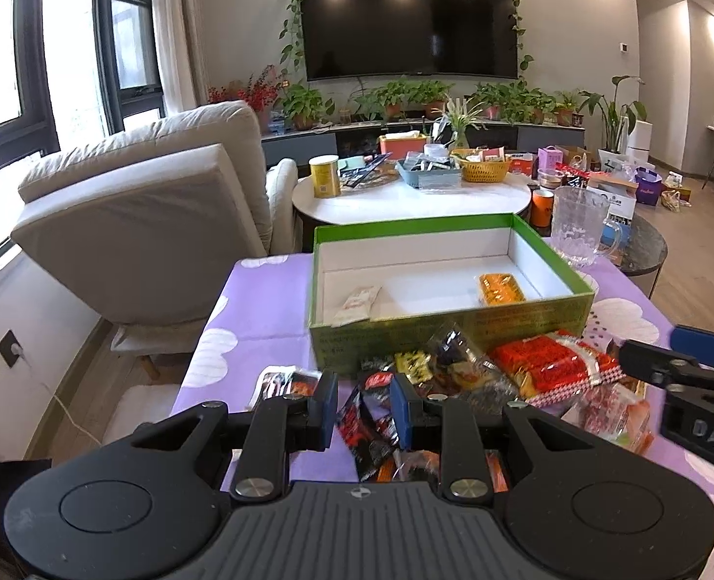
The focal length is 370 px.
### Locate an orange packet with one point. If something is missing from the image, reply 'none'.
[501, 288]

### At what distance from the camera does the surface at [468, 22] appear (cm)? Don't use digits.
two hundred five centimetres

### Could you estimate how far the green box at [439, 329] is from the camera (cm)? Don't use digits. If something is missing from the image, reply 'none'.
thirty-one centimetres

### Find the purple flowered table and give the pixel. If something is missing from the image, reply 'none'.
[258, 319]

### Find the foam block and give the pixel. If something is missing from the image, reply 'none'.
none

